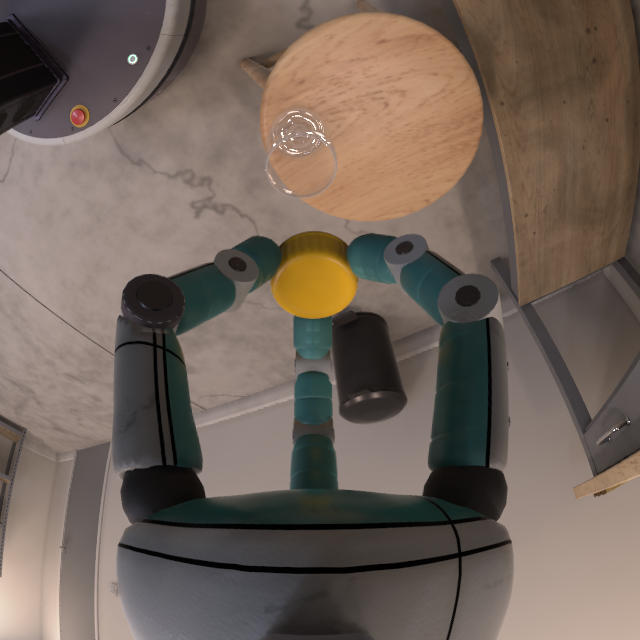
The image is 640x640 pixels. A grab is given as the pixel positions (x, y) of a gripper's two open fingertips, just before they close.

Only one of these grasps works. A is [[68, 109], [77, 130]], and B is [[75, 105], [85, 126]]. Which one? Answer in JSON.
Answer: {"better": "B", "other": "slips"}

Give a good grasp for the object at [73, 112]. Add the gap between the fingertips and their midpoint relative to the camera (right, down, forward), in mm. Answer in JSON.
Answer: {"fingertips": [[72, 100], [86, 131]], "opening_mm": 75, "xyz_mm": [-458, -388, 414]}

